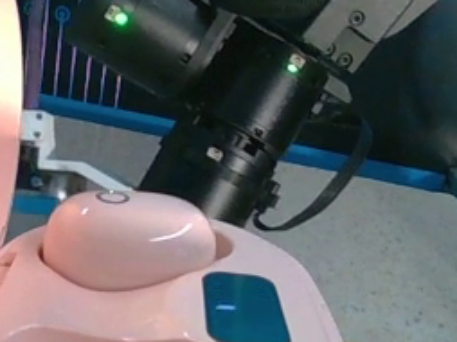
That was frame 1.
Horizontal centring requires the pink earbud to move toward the right.
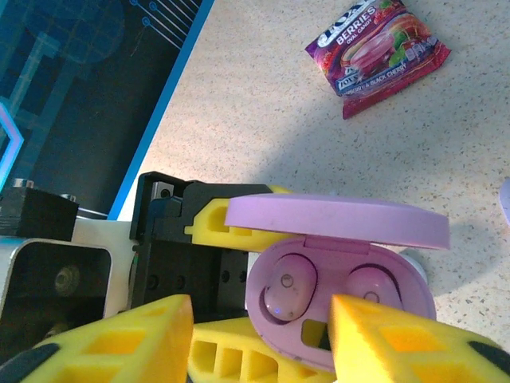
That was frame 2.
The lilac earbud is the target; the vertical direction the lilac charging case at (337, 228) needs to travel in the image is down.
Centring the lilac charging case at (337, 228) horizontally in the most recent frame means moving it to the left.
